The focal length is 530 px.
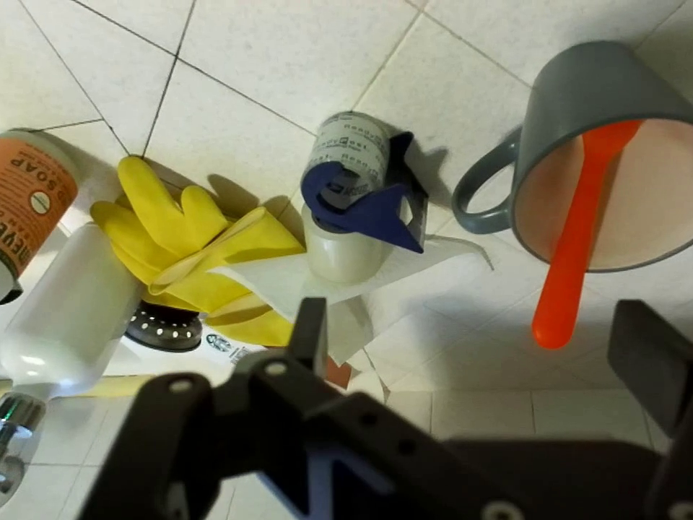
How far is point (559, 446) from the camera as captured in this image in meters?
0.09

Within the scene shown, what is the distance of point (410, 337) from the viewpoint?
532 millimetres

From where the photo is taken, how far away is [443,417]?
58.5cm

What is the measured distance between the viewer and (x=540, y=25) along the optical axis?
0.28m

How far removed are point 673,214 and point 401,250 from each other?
0.19 metres

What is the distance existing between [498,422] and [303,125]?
15.24 inches

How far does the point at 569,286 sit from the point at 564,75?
0.357ft

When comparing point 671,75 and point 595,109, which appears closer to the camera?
point 595,109

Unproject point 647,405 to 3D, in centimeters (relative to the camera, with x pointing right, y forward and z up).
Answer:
(7.9, 13.6, -3.8)

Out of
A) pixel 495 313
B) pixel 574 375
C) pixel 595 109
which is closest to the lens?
pixel 595 109

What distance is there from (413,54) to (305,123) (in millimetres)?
87

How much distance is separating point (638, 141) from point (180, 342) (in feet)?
1.31

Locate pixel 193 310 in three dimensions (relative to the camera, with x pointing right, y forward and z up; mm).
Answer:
(-138, 483, -45)

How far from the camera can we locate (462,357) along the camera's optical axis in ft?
1.79

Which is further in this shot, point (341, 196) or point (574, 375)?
point (574, 375)

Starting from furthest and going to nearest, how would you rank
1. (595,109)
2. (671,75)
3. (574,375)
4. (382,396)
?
(382,396) > (574,375) > (671,75) > (595,109)

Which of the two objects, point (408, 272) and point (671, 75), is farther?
point (408, 272)

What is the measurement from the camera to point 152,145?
391mm

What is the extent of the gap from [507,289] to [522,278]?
2.0 centimetres

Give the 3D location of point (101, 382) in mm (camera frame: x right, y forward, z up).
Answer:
(-336, 742, -168)

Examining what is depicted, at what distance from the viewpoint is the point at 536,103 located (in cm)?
27.6

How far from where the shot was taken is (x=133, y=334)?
479 mm

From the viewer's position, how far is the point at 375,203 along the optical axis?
32.5 cm
